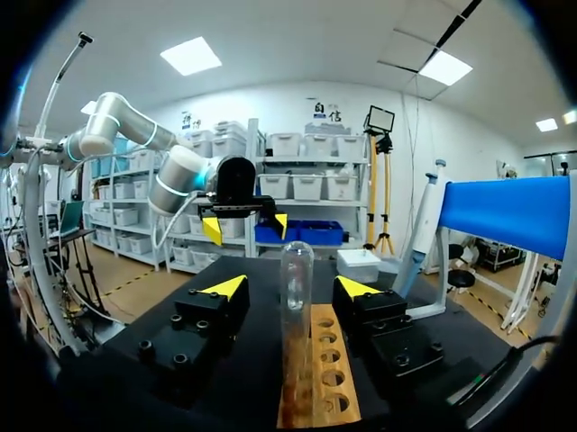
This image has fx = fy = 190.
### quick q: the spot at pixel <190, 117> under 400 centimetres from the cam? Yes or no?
yes

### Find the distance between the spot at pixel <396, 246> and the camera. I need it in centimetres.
approx. 222.9 centimetres

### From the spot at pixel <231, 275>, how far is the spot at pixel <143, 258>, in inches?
approx. 98.4 inches

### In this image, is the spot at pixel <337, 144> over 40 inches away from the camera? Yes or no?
yes

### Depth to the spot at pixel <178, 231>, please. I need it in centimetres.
approx. 194.2 centimetres

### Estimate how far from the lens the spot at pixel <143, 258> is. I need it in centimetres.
approx. 203.5 centimetres

